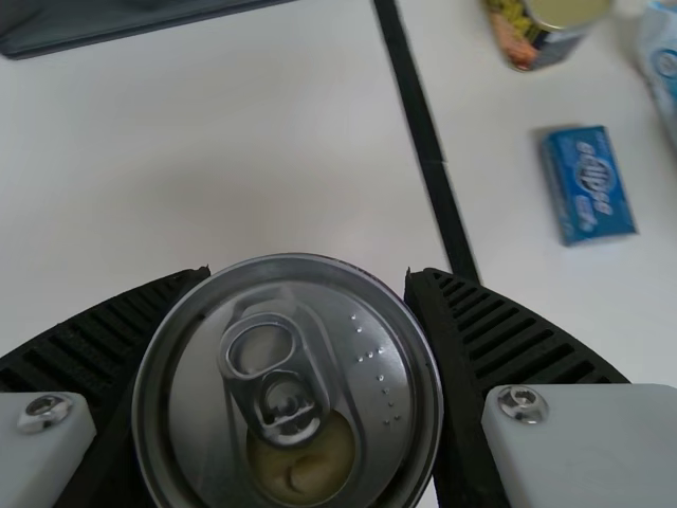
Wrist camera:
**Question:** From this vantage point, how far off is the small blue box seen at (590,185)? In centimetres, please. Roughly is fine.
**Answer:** 27

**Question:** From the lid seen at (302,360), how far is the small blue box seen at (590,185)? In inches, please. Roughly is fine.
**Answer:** 10

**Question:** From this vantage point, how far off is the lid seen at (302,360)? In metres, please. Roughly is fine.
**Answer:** 0.08

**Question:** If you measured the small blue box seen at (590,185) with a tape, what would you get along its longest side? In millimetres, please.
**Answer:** 78

